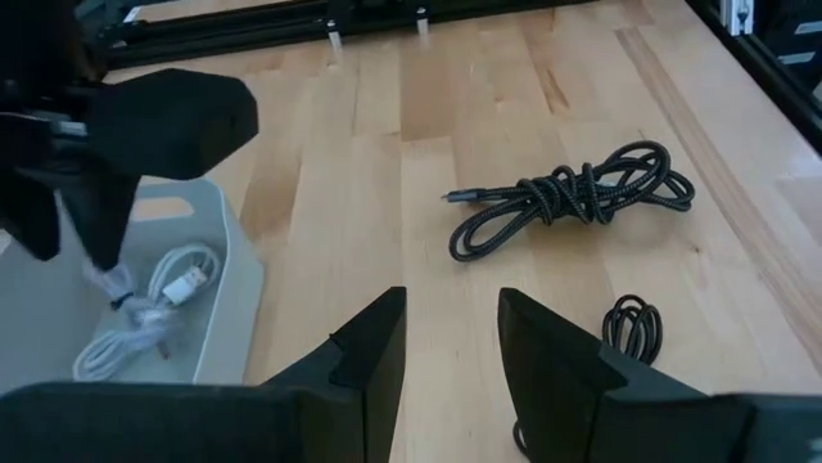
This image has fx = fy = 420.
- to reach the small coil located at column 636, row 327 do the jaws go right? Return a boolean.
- true
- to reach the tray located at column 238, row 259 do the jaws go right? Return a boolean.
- false
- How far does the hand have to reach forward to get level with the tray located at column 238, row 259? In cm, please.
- roughly 15.7 cm
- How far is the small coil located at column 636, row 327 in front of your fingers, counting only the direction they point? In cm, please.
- roughly 12.3 cm
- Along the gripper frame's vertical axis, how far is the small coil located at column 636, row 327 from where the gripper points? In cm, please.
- down: 8.3 cm
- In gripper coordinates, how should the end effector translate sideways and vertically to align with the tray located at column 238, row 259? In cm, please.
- left: 12.8 cm and down: 5.3 cm
